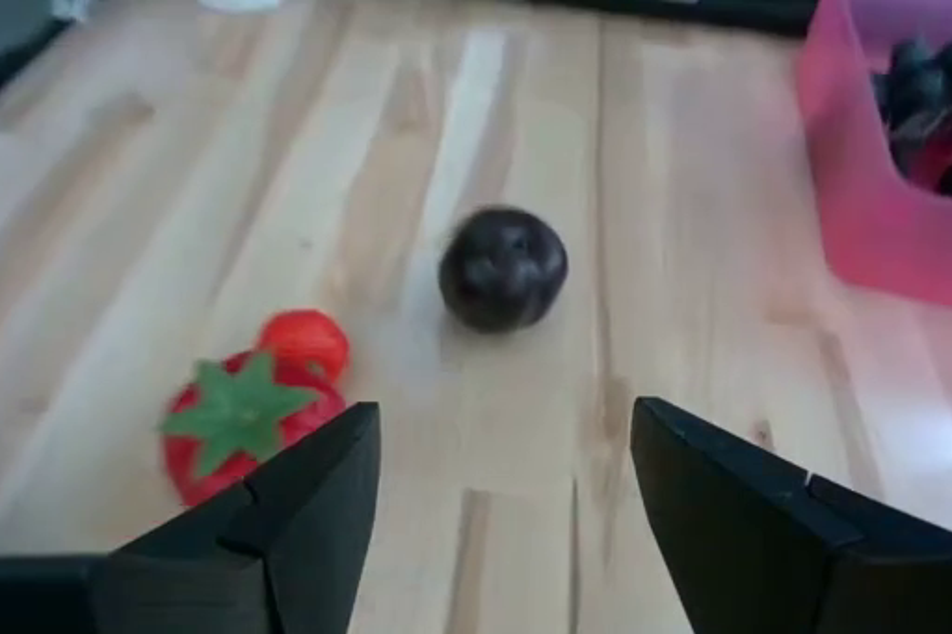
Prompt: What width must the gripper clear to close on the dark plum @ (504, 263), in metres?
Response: 0.050m

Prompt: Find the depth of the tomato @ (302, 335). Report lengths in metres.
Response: 0.246m

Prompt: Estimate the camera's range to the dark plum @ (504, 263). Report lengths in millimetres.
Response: 255mm

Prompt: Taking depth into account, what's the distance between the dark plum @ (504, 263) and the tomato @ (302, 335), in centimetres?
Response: 8.8cm

